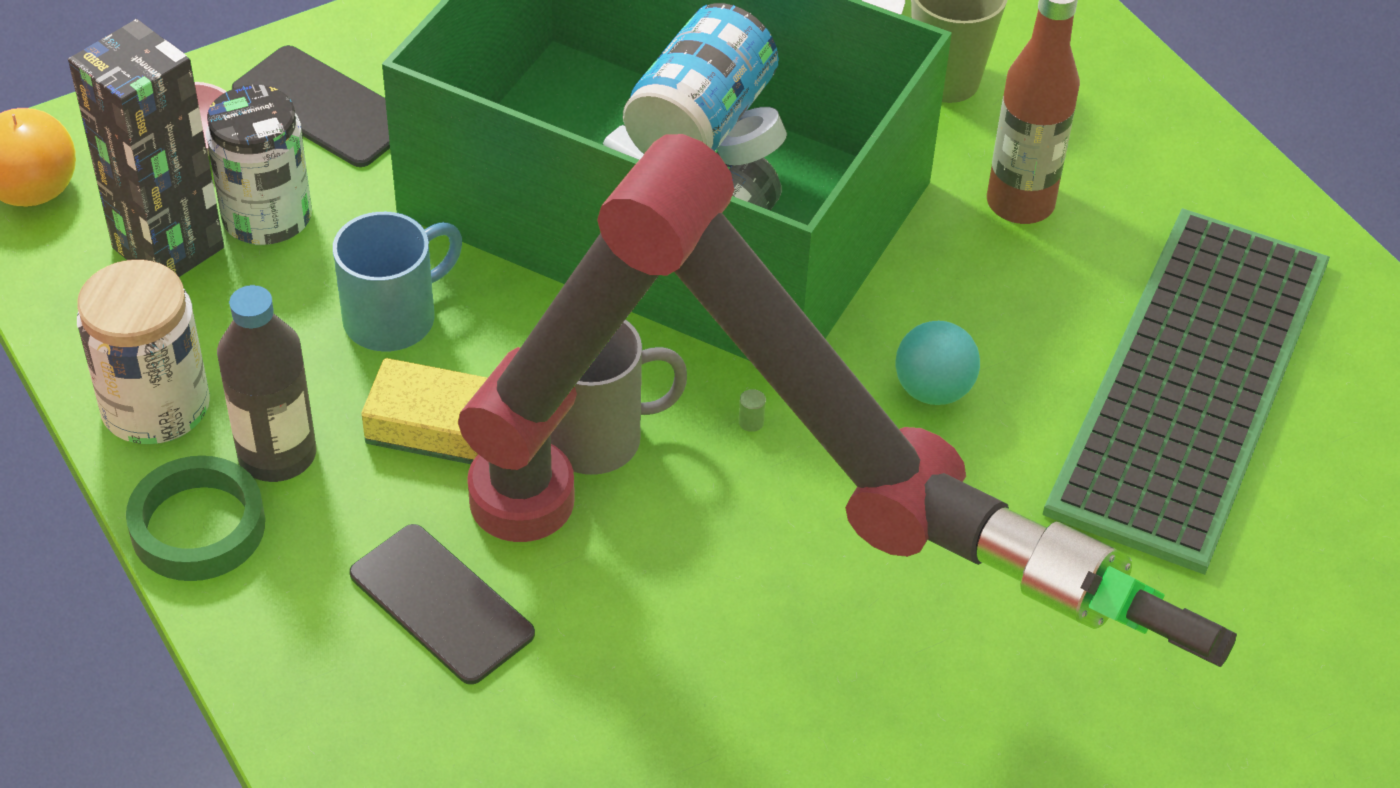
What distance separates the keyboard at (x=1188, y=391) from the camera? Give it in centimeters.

The z-distance from the camera to the keyboard at (x=1188, y=391) is 187cm.

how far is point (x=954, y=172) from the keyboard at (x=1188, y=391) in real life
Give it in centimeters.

The real-world distance between the keyboard at (x=1188, y=391) and point (x=954, y=172) is approximately 31cm.

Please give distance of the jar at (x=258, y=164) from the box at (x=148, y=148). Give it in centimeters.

A straight line from the jar at (x=258, y=164) to the box at (x=148, y=148) would be 10cm long.

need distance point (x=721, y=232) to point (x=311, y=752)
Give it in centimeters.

The distance from point (x=721, y=232) to point (x=311, y=752) is 49cm.

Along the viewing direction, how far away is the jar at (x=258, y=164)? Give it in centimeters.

The distance from the camera to the jar at (x=258, y=164) comes out to 189cm.

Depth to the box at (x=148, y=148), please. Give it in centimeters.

From the lens, the box at (x=148, y=148) is about 182cm away.

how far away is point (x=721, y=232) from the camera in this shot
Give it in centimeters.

Point (x=721, y=232) has a depth from the camera of 147cm.

